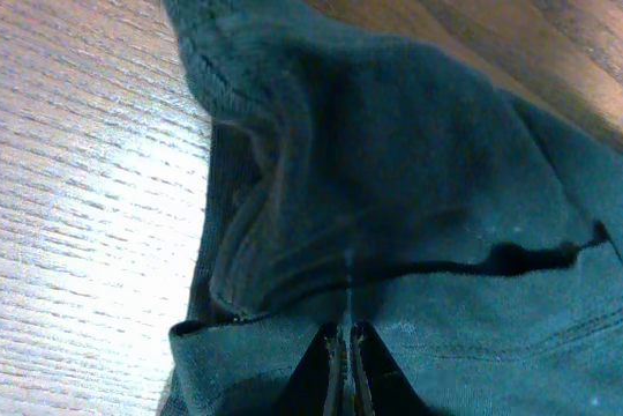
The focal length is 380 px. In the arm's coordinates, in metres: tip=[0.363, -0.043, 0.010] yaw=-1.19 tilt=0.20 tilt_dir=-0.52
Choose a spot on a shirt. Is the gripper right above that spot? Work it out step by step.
Shirt: at (414, 173)
Going straight down, the gripper lands at: (338, 315)
Error right in the image ~ 0.019 m
Error up in the image ~ 0.040 m
Image right, in the arm's axes = (cos(yaw), sin(yaw)) = (cos(-1.19), sin(-1.19)) = (0.372, -0.928)
Image up, in the arm's axes = (-sin(yaw), cos(yaw)) = (0.928, 0.372)
Move = error right * image right + error up * image up = 0.019 * (0.372, -0.928) + 0.040 * (0.928, 0.372) = (0.044, -0.003) m
New position = tip + move = (0.363, -0.043) + (0.044, -0.003) = (0.407, -0.046) m
Distance to move = sqrt(0.044**2 + (-0.003)**2) = 0.044 m
Lined up (within 0.02 m)? 0.044 >= 0.02, so no
